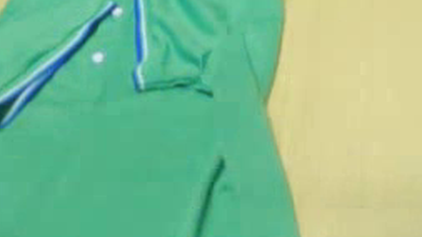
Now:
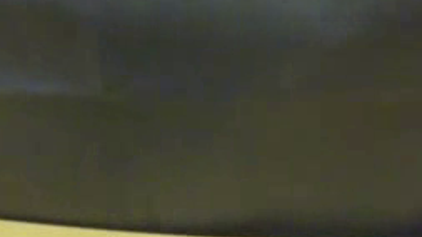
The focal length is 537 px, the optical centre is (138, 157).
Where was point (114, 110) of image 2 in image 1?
out of view
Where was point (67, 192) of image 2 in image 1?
out of view
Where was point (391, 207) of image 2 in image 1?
out of view
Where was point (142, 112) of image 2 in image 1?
out of view
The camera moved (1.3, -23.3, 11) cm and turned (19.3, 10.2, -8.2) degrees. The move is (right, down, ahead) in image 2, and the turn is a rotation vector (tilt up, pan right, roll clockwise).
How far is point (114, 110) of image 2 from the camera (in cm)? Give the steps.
Match in image 1: out of view, so can't triangulate
Depth by eye: about 44.6 cm
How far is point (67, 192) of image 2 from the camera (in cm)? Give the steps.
Match in image 1: out of view, so can't triangulate
Depth by eye: about 53.7 cm
